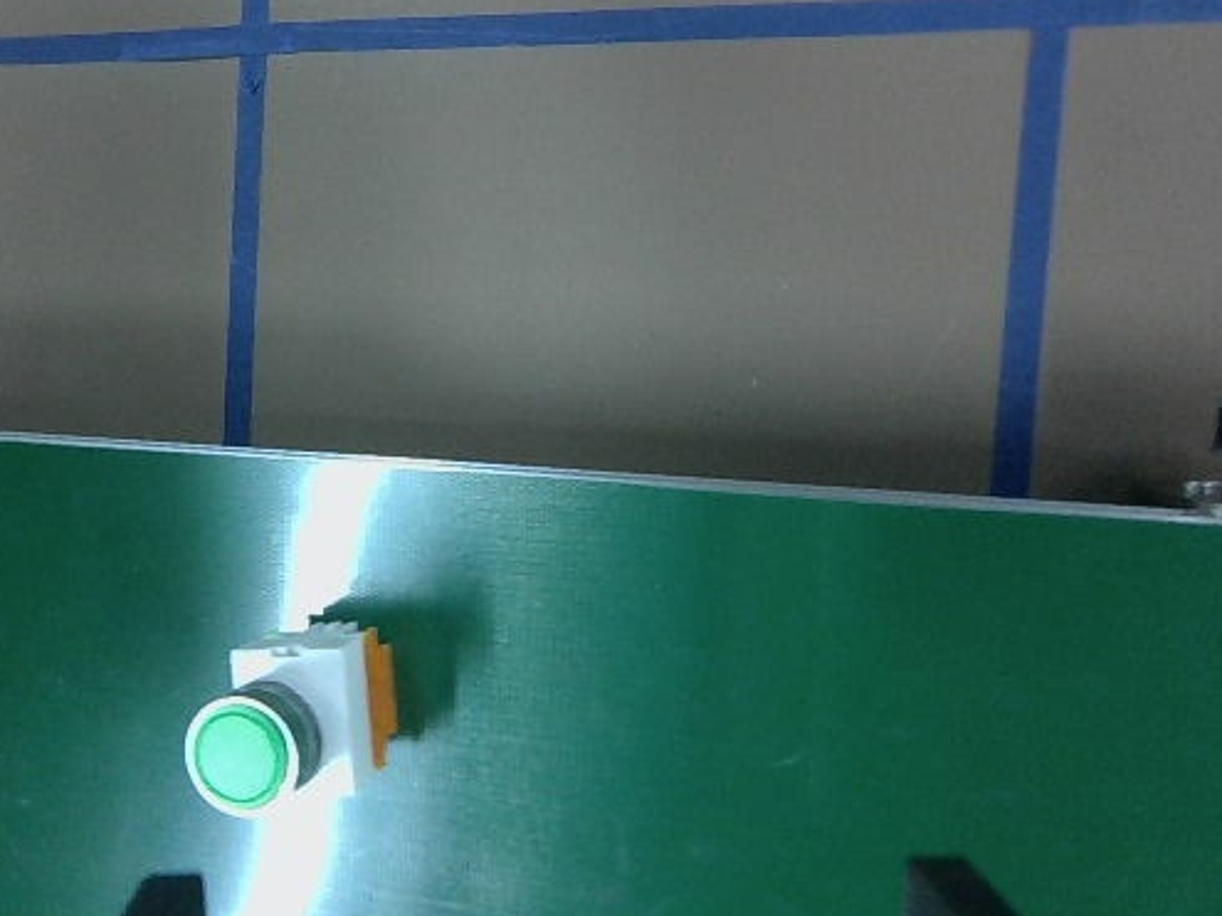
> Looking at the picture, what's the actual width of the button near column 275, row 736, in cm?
roughly 2.8 cm
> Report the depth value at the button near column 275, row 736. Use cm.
Estimated at 27.0 cm.
